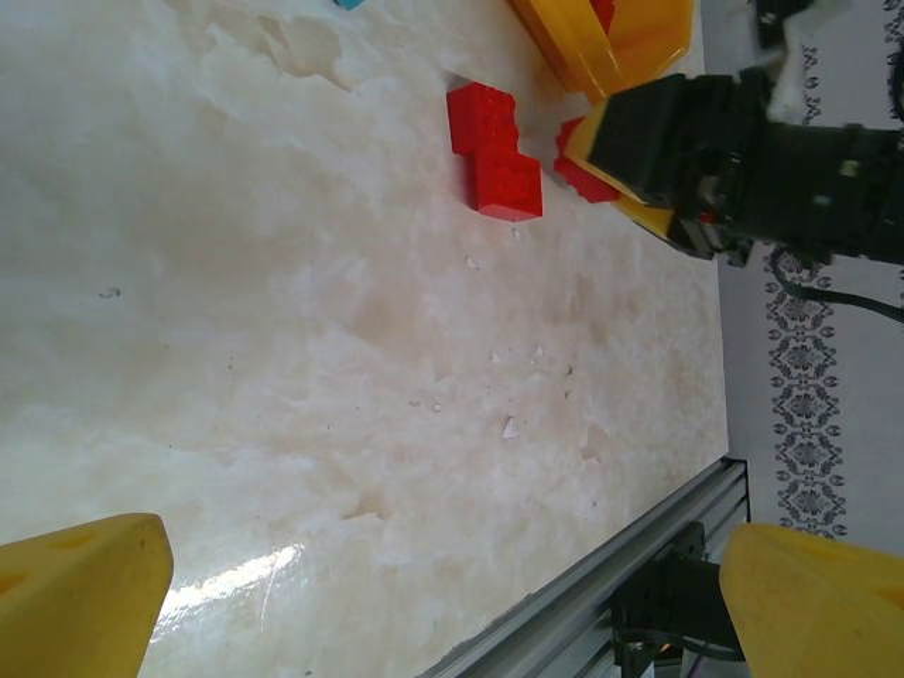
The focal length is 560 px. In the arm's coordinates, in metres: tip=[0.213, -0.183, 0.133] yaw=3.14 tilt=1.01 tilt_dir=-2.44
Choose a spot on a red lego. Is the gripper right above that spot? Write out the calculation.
Red lego: pixel (482, 112)
Going straight down, the gripper lands at: (143, 483)
Gap right in the picture ≈ 0.143 m
Gap up in the picture ≈ 0.174 m
Picture right, in the arm's axes = (cos(yaw), sin(yaw)) = (cos(3.14), sin(3.14)) = (-1.000, 0.002)
Picture up, in the arm's axes = (-sin(yaw), cos(yaw)) = (-0.002, -1.000)
Move = gap right × picture right + gap up × picture up = 0.143 × (-1.000, 0.002) + 0.174 × (-0.002, -1.000) = (-0.143, -0.174) m
Goal = tip + move = (0.213, -0.183) + (-0.143, -0.174) = (0.070, -0.357) m
Distance to move = √((-0.143)² + (-0.174)²) = 0.225 m
Lined up (within 0.02 m)? 0.225 ≥ 0.02, so no
